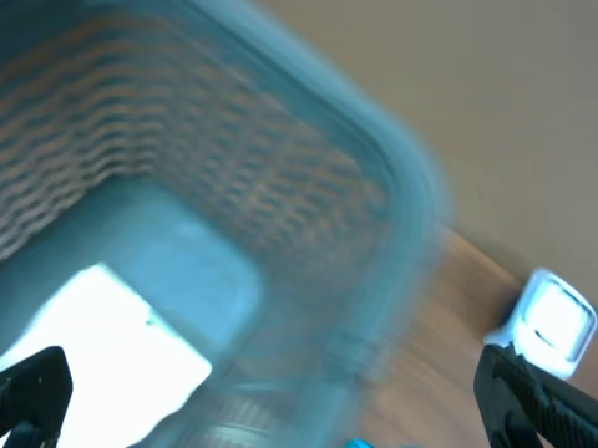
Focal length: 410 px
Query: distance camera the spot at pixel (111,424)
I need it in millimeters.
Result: 351 mm
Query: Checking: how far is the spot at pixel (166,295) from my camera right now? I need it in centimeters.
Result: 42.4 cm
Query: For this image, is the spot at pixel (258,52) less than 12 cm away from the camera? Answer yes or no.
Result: No
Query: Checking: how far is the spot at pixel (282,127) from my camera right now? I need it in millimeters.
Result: 328 mm
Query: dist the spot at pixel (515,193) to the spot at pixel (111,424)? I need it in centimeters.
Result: 58.4 cm
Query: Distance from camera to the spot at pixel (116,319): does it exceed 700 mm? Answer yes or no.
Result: No
